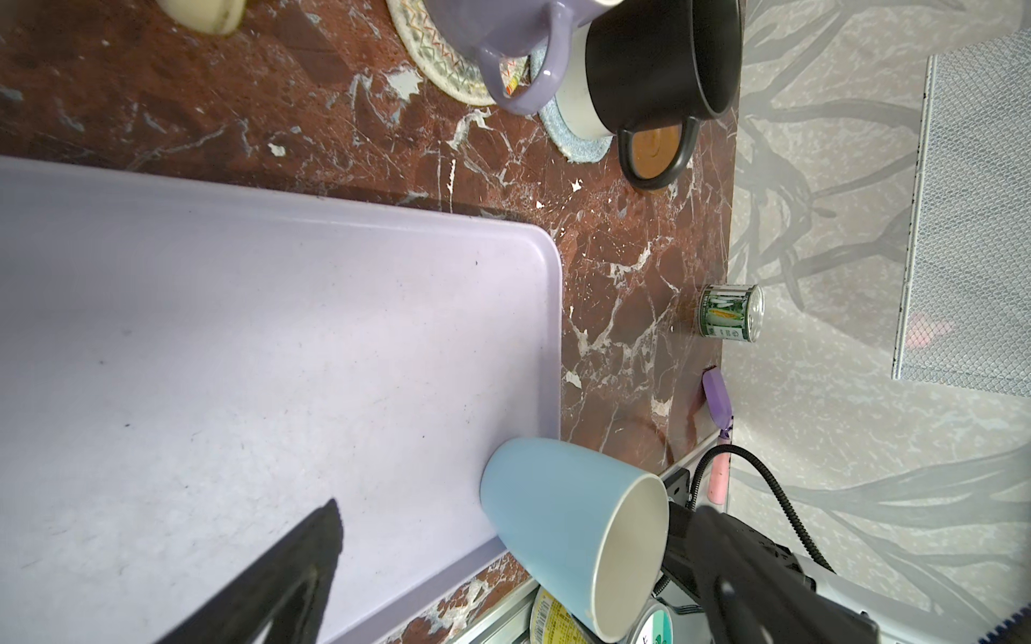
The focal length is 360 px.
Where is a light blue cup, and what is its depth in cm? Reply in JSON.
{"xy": [564, 518], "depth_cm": 19.3}
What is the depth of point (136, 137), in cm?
13.2
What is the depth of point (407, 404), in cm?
21.2
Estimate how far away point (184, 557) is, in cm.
14.8
